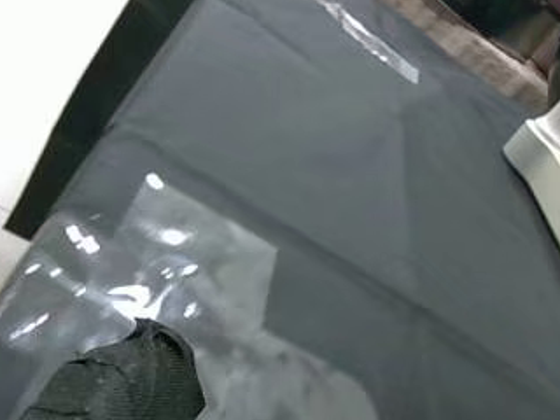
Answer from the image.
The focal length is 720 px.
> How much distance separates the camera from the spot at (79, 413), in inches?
2.9 inches or so.
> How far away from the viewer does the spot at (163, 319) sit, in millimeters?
Maybe 212 millimeters.
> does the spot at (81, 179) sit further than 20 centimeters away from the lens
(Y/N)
Y
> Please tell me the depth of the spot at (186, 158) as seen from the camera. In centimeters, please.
About 29.0 centimeters from the camera.
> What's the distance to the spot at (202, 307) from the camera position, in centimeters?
Its depth is about 22.6 centimeters.
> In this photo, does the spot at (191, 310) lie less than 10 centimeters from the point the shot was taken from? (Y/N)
N
